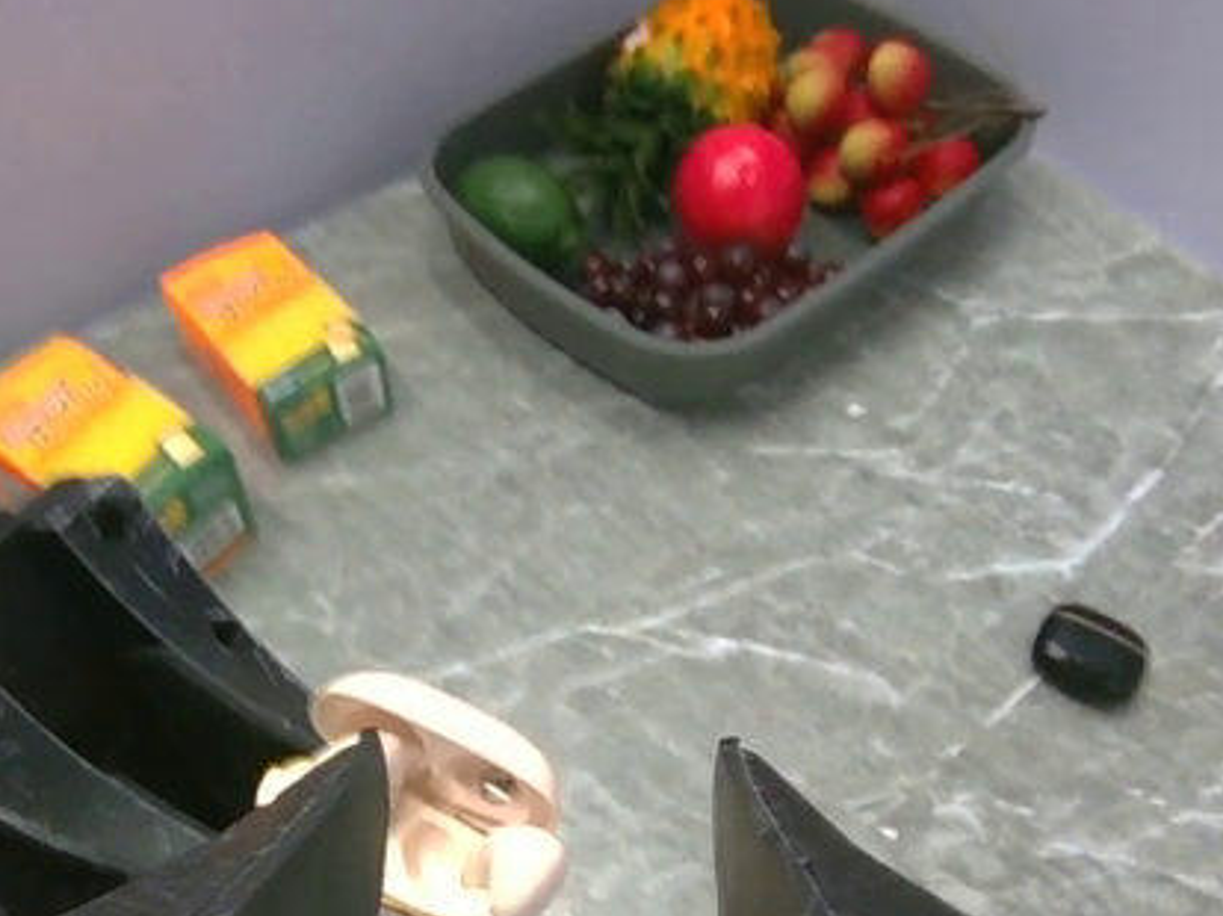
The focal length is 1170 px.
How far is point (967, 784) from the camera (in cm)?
54.1
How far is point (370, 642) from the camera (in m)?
0.573
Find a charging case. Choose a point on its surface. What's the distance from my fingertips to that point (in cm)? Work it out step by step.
Where the fingertips would meet: pixel (544, 775), depth ≈ 14.9 cm
Charging case: pixel (477, 852), depth ≈ 22.3 cm
Ahead = object depth − fingertip depth = 22.3 − 14.9 = 7.4 cm
Right of the fingertips ≈ -1.6 cm
Down from the fingertips ≈ 2.4 cm
Total distance = √(ahead² + right² + down²) = √(7.4² + (-1.6)² + 2.4²) = 7.9 cm
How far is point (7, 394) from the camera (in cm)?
56.5
